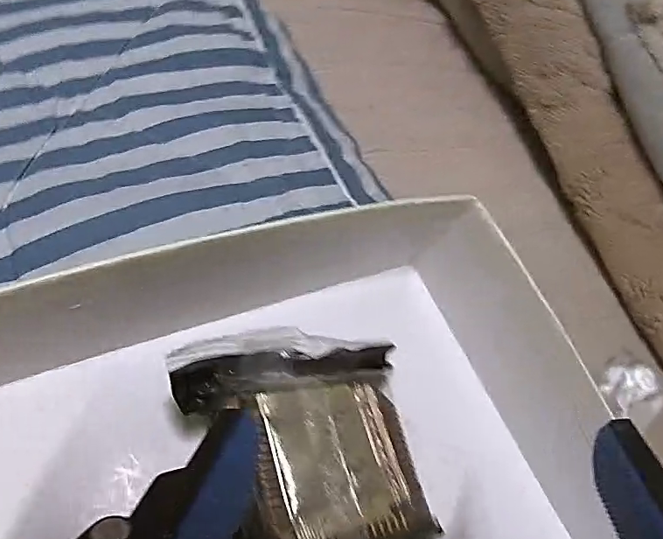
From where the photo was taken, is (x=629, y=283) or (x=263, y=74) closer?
(x=263, y=74)

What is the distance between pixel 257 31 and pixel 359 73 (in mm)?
53

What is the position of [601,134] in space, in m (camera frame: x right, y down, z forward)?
(0.139, -0.072, 0.253)

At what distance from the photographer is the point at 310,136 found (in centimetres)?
19.6

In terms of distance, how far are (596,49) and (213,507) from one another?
0.282 meters

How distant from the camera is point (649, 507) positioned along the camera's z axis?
7.0cm

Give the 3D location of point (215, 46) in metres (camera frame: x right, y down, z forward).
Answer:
(-0.048, -0.087, 0.199)

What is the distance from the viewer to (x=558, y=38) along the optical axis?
25.9 cm

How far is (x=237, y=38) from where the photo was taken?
206 millimetres

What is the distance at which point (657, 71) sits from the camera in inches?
9.10

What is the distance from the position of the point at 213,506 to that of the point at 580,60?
274 mm

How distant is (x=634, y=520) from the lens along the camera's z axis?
0.243ft

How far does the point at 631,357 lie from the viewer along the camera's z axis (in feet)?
0.733

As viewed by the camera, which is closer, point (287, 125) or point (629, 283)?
point (287, 125)

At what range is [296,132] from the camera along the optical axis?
0.195 meters

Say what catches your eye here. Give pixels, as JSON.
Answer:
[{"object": "dark foil-wrapped snack", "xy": [326, 458]}, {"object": "white box", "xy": [492, 248]}]

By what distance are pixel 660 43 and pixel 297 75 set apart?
195 mm
